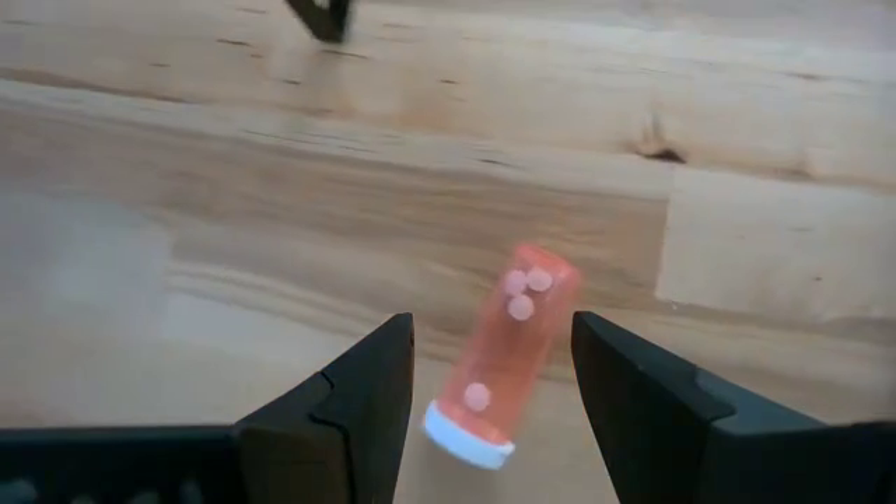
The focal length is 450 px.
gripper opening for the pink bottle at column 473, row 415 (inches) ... 1.0
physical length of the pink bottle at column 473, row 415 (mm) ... 71
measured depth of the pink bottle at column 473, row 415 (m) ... 0.149
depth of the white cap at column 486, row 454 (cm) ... 14.1
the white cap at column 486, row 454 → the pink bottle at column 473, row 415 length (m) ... 0.013
